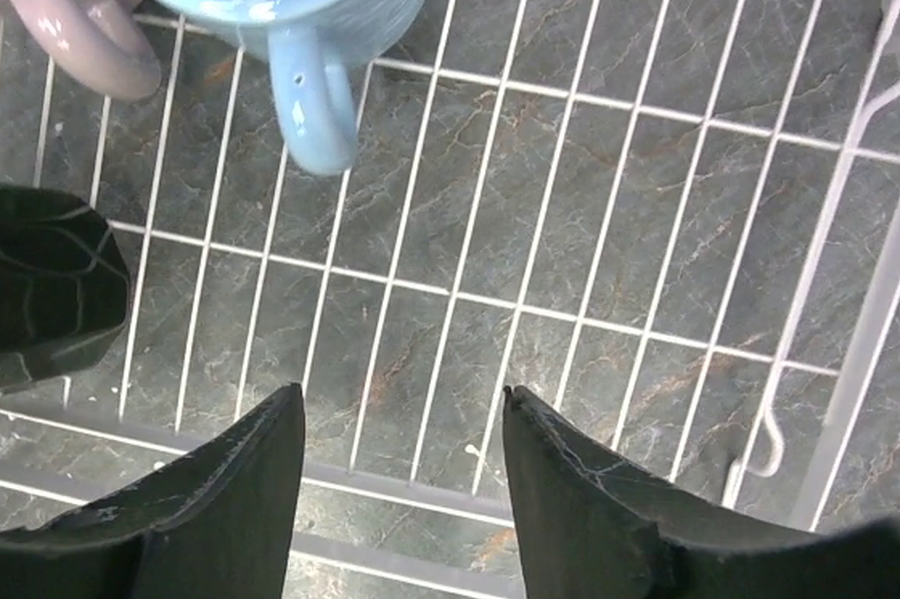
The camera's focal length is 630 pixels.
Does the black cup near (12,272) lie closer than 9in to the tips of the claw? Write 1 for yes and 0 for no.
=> 1
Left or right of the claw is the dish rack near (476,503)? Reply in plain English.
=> The answer is right.
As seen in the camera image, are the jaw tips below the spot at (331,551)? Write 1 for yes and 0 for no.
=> 0.
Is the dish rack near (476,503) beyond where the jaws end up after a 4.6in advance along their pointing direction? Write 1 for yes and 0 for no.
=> 0
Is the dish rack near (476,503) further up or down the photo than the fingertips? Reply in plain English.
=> In the photo, the dish rack near (476,503) appears further down.
